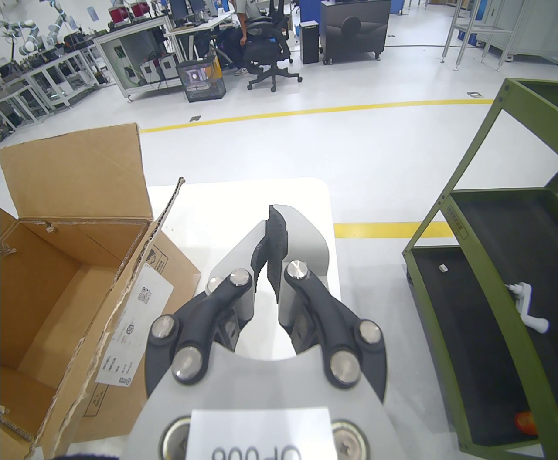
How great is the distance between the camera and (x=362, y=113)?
187.8 centimetres

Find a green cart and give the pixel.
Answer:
(501, 284)

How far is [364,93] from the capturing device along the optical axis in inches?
83.26

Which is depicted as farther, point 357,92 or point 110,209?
point 357,92

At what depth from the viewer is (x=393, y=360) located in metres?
0.743

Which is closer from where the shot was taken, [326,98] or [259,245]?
[259,245]

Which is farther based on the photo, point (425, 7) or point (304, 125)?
point (425, 7)

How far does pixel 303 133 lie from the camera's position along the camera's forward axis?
181.2 centimetres

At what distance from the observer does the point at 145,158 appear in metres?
1.960

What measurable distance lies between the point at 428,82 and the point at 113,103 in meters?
4.342

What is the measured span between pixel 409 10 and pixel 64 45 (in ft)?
24.602

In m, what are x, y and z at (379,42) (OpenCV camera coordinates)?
(1.397, -2.319, 2.487)

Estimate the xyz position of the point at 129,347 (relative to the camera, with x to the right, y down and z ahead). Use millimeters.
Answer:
(-167, 149, 243)

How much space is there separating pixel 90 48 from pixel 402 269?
620.1 centimetres

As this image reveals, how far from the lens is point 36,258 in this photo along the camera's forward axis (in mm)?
373

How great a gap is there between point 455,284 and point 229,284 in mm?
997

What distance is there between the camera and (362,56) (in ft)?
9.229

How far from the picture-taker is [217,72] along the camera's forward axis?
2471 mm
